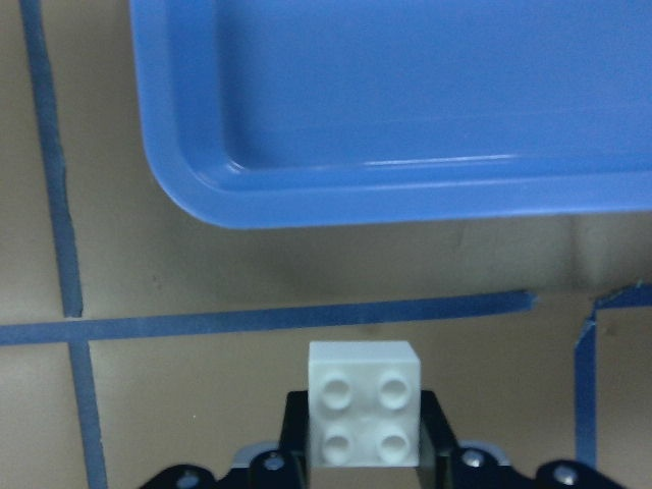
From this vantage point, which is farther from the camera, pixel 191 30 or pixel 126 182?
pixel 126 182

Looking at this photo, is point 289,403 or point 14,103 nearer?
point 289,403

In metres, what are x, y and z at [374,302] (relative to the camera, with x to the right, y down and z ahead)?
(0.021, 0.027, 0.221)

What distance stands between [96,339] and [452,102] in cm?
20.1

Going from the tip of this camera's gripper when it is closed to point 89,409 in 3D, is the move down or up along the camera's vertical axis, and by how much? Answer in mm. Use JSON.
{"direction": "down", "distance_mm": 23}

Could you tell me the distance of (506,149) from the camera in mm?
211

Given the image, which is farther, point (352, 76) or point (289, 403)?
point (352, 76)

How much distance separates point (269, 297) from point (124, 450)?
10.7 centimetres

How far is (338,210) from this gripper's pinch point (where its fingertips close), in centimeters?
7.8

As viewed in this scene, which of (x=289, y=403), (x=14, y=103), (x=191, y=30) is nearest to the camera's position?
(x=289, y=403)

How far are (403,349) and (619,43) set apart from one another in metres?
0.169

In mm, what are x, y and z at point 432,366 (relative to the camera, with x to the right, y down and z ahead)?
(48, 58, 224)

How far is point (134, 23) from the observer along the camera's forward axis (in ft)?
0.595

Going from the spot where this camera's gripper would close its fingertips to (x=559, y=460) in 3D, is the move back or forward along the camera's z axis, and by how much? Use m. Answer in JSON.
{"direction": "back", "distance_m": 0.053}

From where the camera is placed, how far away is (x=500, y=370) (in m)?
0.223

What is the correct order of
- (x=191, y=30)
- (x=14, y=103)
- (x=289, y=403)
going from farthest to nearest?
(x=14, y=103), (x=191, y=30), (x=289, y=403)

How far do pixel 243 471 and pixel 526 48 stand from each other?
199mm

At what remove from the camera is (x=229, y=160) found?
0.687ft

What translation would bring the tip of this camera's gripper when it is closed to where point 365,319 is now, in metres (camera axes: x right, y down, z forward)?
(0.005, -0.023, 0.062)

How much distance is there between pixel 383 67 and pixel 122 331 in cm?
17.3

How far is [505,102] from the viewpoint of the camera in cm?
20.9

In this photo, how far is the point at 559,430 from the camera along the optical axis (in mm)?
225

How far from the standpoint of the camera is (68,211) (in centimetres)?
22.1

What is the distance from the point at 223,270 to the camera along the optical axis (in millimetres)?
222

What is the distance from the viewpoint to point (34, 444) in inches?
9.23

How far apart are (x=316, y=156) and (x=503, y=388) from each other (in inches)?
5.53

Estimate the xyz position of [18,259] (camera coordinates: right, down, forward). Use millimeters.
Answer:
(-149, 7, 225)
